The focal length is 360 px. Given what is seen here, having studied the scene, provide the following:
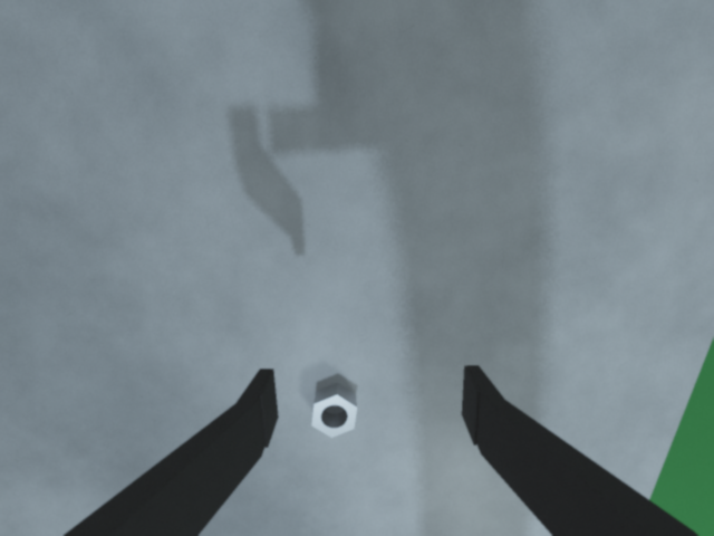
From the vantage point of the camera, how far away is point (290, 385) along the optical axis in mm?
226

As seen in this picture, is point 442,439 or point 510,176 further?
point 442,439

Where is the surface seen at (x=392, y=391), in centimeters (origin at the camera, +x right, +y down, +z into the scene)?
(2.2, 7.8, 23.1)

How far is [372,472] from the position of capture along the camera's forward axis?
246 mm

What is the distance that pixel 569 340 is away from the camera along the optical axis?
0.228m

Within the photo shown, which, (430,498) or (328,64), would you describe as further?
(430,498)

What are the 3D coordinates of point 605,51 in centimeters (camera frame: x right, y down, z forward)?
(12.8, -11.1, 18.8)

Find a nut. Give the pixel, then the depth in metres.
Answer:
(338, 419), 0.227 metres

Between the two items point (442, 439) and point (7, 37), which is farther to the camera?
point (442, 439)

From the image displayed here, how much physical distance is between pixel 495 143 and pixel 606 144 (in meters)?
0.062

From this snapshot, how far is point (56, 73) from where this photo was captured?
0.177m

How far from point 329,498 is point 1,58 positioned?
0.309 metres

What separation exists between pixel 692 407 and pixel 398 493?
209 millimetres

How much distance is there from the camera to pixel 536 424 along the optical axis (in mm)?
98

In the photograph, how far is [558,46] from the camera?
0.186m

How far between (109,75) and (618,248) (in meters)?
0.290

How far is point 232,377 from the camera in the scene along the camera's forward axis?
0.223m

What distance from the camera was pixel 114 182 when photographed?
0.627 ft
